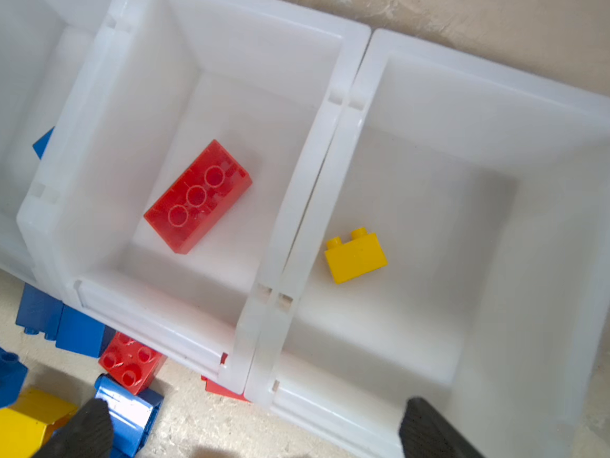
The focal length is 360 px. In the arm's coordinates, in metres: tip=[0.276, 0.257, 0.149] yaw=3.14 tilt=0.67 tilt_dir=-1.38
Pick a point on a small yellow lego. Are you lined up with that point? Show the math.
Small yellow lego: pixel (356, 255)
Spot straight below the gripper: (276, 370)
Gap right in the picture ≈ 0.044 m
Gap up in the picture ≈ 0.052 m
Picture right, in the arm's axes = (cos(yaw), sin(yaw)) = (cos(3.14), sin(3.14)) = (-1.000, 0.002)
Picture up, in the arm's axes = (-sin(yaw), cos(yaw)) = (-0.002, -1.000)
Move = gap right × picture right + gap up × picture up = 0.044 × (-1.000, 0.002) + 0.052 × (-0.002, -1.000) = (-0.044, -0.052) m
New position = tip + move = (0.276, 0.257) + (-0.044, -0.052) = (0.232, 0.205) m
Distance to move = √((-0.044)² + (-0.052)²) = 0.068 m
Lined up (within 0.02 m)? 0.068 ≥ 0.02, so no
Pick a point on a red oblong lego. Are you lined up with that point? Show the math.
Red oblong lego: pixel (197, 197)
Spot straight below the gripper: (276, 370)
Gap right in the picture ≈ -0.051 m
Gap up in the picture ≈ 0.088 m
Picture right, in the arm's axes = (cos(yaw), sin(yaw)) = (cos(3.14), sin(3.14)) = (-1.000, 0.002)
Picture up, in the arm's axes = (-sin(yaw), cos(yaw)) = (-0.002, -1.000)
Move = gap right × picture right + gap up × picture up = -0.051 × (-1.000, 0.002) + 0.088 × (-0.002, -1.000) = (0.051, -0.088) m
New position = tip + move = (0.276, 0.257) + (0.051, -0.088) = (0.327, 0.169) m
Distance to move = √(0.051² + (-0.088)²) = 0.102 m
Lined up (within 0.02 m)? 0.102 ≥ 0.02, so no
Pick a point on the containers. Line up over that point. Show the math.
Containers: pixel (336, 102)
Spot straight below the gripper: (276, 370)
Gap right in the picture ≈ 0.031 m
Gap up in the picture ≈ 0.112 m
Picture right, in the arm's axes = (cos(yaw), sin(yaw)) = (cos(3.14), sin(3.14)) = (-1.000, 0.002)
Picture up, in the arm's axes = (-sin(yaw), cos(yaw)) = (-0.002, -1.000)
Move = gap right × picture right + gap up × picture up = 0.031 × (-1.000, 0.002) + 0.112 × (-0.002, -1.000) = (-0.031, -0.112) m
New position = tip + move = (0.276, 0.257) + (-0.031, -0.112) = (0.245, 0.145) m
Distance to move = √((-0.031)² + (-0.112)²) = 0.116 m
Lined up to begin with (within 0.02 m)? 0.116 ≥ 0.02, so no
